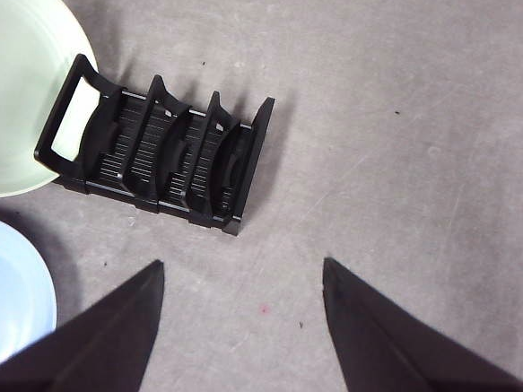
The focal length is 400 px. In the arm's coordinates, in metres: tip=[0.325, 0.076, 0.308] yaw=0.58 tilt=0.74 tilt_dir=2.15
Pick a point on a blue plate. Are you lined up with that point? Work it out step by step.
Blue plate: at (4, 301)
Spot straight below the gripper: (241, 314)
Offset right in the image ≈ -0.214 m
Offset up in the image ≈ 0.009 m
Image right, in the arm's axes = (cos(yaw), sin(yaw)) = (cos(0.58), sin(0.58)) = (0.836, 0.548)
Image up, in the arm's axes = (-sin(yaw), cos(yaw)) = (-0.548, 0.836)
Move = offset right * image right + offset up * image up = -0.214 * (0.836, 0.548) + 0.009 * (-0.548, 0.836) = (-0.184, -0.110) m
Target = tip + move = (0.325, 0.076) + (-0.184, -0.110) = (0.141, -0.034) m
Distance to move = sqrt((-0.184)^2 + (-0.110)^2) = 0.214 m
Lined up (within 0.02 m)? 0.214 >= 0.02, so no
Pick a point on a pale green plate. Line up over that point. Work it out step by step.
Pale green plate: at (17, 39)
Spot straight below the gripper: (241, 314)
Offset right in the image ≈ -0.210 m
Offset up in the image ≈ 0.236 m
Image right, in the arm's axes = (cos(yaw), sin(yaw)) = (cos(0.58), sin(0.58)) = (0.836, 0.548)
Image up, in the arm's axes = (-sin(yaw), cos(yaw)) = (-0.548, 0.836)
Move = offset right * image right + offset up * image up = -0.210 * (0.836, 0.548) + 0.236 * (-0.548, 0.836) = (-0.305, 0.082) m
Target = tip + move = (0.325, 0.076) + (-0.305, 0.082) = (0.020, 0.158) m
Distance to move = sqrt((-0.305)^2 + 0.082^2) = 0.316 m
Lined up before the move (within 0.02 m)? 0.316 >= 0.02, so no
